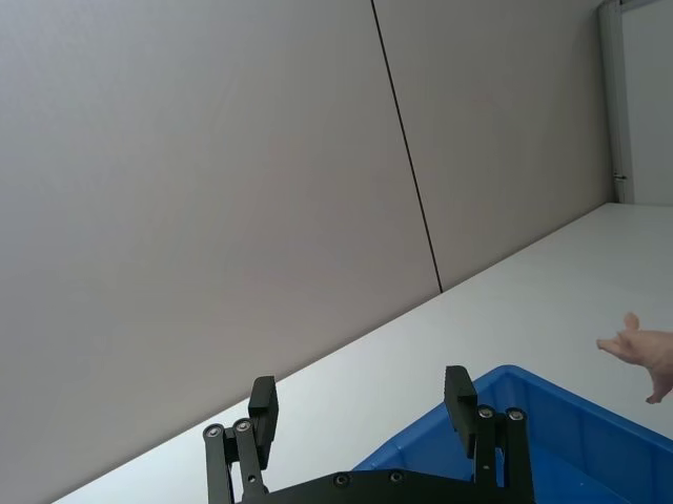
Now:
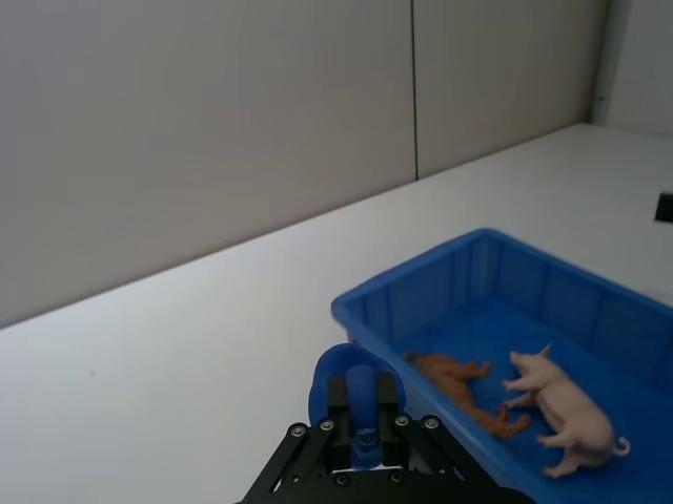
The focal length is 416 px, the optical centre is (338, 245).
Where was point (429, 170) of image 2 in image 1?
[454, 278]
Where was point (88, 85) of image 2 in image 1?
[106, 265]
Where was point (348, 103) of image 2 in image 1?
[356, 232]
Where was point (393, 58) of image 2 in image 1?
[395, 183]
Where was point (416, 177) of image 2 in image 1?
[441, 289]
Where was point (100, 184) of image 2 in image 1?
[121, 352]
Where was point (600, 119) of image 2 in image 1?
[627, 197]
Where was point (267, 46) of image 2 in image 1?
[269, 198]
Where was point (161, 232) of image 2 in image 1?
[182, 389]
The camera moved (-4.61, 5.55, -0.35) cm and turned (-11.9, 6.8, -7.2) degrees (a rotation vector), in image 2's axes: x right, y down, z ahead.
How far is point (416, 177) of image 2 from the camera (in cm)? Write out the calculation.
Same point in image 1: (441, 289)
Lens distortion: small
Corrected for the turn = (441, 289) rotated by (11.9, -6.8, 7.2) degrees = (389, 212)
Parallax in y = 212 - 177 = 35 px
Pixels from centre = 212 - 245 = -33 px
Depth = (focal length × move down - pixels from centre × move ahead) / parallax = (416 × 5.55 - (-33) × (-0.35)) / 35 = (2308.8 - 11.55) / 35 = 2297.25 / 35 = 65.6 cm
